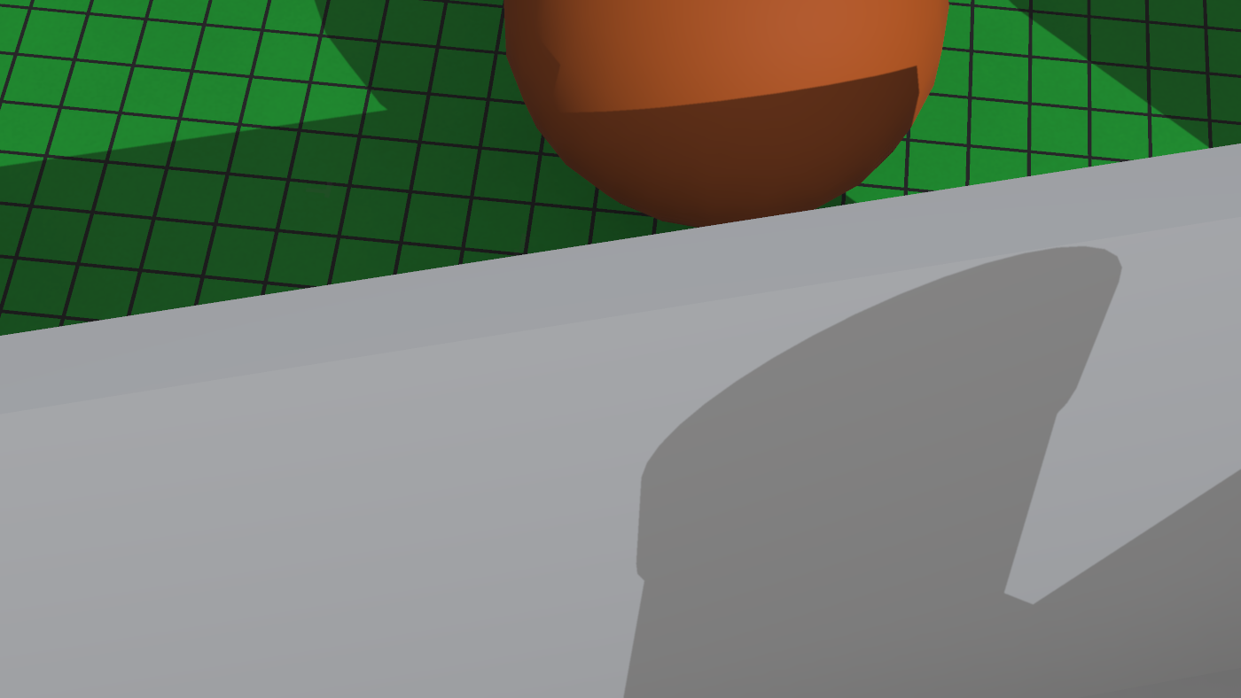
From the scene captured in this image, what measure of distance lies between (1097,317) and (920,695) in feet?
0.30

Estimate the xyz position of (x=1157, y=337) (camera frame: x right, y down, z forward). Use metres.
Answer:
(0.051, -0.001, 0.209)

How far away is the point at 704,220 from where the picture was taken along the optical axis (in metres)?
0.31

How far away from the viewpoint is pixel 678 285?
187 mm

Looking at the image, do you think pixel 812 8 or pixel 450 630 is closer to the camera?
pixel 450 630

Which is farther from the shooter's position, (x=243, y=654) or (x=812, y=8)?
(x=812, y=8)

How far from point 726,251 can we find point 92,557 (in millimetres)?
66

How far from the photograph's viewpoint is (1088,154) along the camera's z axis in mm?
344

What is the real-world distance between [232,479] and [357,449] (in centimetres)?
1.2

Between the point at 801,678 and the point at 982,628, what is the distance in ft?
0.07

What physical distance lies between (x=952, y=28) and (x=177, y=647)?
18.4 centimetres

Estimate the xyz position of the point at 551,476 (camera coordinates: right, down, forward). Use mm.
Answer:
(-7, 12, 209)

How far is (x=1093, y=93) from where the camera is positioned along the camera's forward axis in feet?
1.15

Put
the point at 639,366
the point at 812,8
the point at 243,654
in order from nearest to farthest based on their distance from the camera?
the point at 639,366 < the point at 243,654 < the point at 812,8

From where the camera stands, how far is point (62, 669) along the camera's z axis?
0.733ft

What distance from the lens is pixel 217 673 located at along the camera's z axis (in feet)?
0.76

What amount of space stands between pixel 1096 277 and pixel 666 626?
0.07 metres

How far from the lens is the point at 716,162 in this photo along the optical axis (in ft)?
0.98

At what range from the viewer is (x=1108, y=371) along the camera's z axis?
0.21 m

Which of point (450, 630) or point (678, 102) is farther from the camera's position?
point (678, 102)

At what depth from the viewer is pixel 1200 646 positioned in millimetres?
286

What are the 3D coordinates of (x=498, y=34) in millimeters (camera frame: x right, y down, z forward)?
(-20, -51, 354)

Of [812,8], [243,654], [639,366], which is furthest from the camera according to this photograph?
[812,8]
